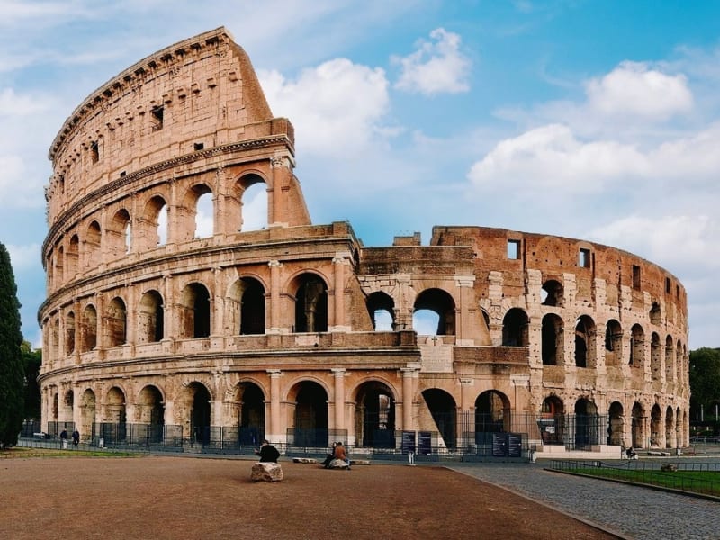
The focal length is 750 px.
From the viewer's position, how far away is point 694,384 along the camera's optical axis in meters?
62.6

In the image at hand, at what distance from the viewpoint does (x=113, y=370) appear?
107 ft

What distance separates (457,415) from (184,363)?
1107cm

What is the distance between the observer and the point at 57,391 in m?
38.2

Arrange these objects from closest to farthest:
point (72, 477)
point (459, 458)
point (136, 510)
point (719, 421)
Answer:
point (136, 510) → point (72, 477) → point (459, 458) → point (719, 421)

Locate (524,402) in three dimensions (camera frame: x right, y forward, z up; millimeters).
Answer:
(6635, 30281, -5363)

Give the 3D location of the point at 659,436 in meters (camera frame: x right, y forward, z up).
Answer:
(16.48, 41.28, -9.14)

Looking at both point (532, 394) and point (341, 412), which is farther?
point (532, 394)

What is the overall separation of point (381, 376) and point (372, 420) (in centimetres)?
627

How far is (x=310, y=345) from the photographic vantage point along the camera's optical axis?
28406 mm

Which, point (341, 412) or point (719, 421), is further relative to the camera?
point (719, 421)

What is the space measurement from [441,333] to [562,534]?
23733 mm

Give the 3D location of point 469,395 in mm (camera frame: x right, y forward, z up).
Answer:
(4385, 30062, -5035)

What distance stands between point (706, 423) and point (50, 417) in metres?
53.5

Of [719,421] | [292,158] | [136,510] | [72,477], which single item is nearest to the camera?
[136,510]

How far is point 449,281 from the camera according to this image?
3073 centimetres

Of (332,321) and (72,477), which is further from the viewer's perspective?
(332,321)

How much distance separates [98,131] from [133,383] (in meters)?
13.1

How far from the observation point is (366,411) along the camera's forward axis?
3219 centimetres

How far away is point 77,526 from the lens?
1014cm

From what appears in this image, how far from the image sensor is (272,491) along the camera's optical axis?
1411 cm

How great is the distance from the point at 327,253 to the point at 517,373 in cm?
928

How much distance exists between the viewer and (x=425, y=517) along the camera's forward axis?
11.4 metres
